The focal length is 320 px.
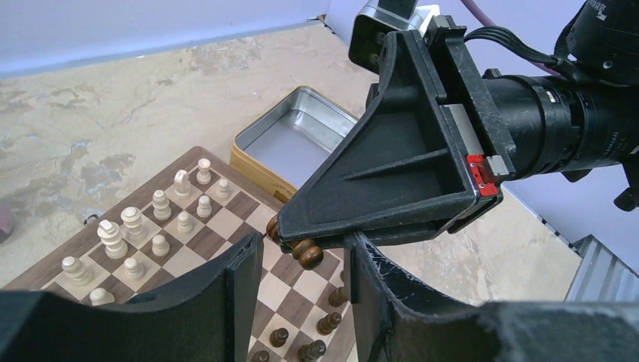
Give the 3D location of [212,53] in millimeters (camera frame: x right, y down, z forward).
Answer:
(-197, -228, 565)

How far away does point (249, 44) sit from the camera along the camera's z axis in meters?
0.615

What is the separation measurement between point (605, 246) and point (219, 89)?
0.725 m

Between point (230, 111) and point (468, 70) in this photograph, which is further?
point (230, 111)

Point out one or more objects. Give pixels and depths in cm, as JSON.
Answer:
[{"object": "open metal tin", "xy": [301, 136], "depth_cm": 50.9}]

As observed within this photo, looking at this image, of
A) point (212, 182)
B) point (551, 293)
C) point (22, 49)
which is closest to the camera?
point (212, 182)

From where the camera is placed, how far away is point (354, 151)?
0.150m

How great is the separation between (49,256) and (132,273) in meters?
0.077

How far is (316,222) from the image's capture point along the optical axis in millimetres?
135

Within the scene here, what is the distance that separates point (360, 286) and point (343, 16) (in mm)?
772

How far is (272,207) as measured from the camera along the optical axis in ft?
1.288

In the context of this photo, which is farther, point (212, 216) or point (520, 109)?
point (212, 216)

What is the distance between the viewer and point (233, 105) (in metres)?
0.507

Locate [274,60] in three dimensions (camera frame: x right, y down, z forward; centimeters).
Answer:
(-9.3, -23.2, 60.8)

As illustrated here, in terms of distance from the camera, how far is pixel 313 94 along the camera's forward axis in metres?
0.506

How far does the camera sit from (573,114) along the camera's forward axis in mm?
164

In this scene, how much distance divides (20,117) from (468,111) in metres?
0.499

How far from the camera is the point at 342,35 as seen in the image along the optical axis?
76.6cm
